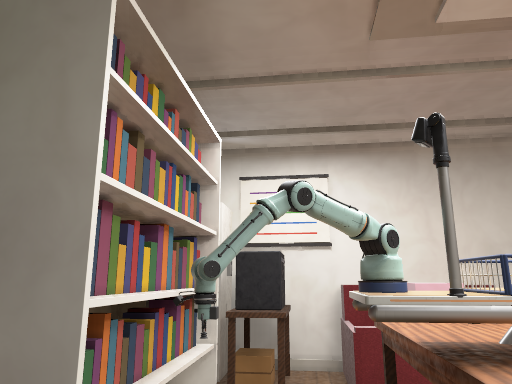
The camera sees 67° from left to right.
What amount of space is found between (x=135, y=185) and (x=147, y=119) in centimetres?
34.8

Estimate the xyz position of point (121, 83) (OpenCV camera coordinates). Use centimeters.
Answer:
(-57.0, -46.0, 163.5)

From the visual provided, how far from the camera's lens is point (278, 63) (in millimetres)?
3089

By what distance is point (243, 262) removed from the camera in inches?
146.52

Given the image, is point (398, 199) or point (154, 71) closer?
point (154, 71)

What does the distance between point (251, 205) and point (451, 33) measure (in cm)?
291.9

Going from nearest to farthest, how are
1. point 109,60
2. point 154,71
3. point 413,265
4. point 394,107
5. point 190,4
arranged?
point 109,60 → point 154,71 → point 190,4 → point 394,107 → point 413,265

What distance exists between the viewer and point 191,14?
2.52m

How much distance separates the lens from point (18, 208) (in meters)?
1.39

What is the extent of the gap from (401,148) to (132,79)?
3.74 meters

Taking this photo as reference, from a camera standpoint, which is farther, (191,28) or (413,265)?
(413,265)

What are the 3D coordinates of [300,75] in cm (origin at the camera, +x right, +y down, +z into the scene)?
(37.3, -97.7, 323.7)

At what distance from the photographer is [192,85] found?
334.9 cm

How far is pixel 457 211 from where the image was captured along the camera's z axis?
15.031 ft

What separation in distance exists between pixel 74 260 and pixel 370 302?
97.6 centimetres

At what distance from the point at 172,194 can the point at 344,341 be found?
2590 millimetres

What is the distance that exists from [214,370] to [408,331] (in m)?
1.80

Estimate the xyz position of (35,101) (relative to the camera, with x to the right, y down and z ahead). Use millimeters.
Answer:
(-843, -346, 1475)

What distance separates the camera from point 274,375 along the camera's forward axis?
3.97 meters

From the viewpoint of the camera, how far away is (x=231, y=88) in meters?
3.49

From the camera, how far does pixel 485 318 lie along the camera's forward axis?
3.554 feet

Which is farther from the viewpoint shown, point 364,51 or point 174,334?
point 364,51

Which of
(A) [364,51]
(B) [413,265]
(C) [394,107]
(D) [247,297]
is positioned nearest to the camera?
(A) [364,51]
